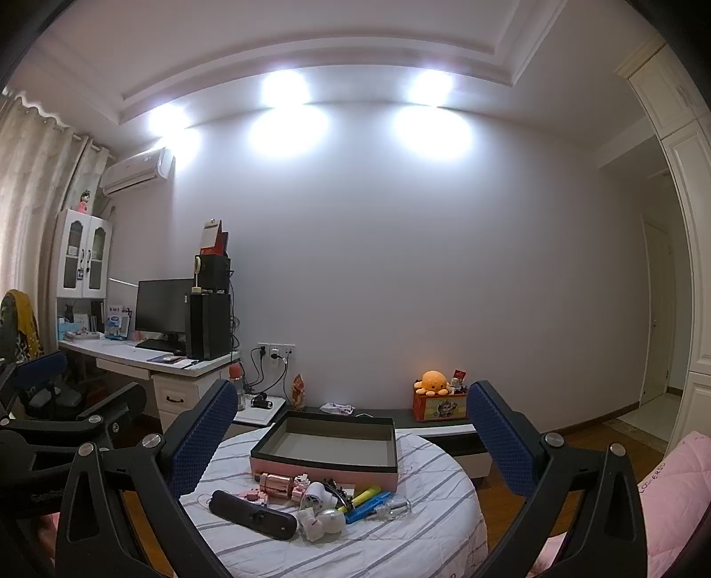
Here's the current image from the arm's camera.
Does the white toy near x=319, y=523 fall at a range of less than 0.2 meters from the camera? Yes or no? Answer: no
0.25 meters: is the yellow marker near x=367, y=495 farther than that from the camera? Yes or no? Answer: yes
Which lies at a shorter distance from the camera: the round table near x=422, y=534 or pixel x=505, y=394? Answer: the round table near x=422, y=534
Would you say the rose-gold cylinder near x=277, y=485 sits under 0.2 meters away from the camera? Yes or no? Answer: no
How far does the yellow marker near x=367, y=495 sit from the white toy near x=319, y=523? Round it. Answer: 0.1 meters
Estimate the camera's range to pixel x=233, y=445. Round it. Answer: 0.6 meters
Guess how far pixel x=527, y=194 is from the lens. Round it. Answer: 1.6 meters
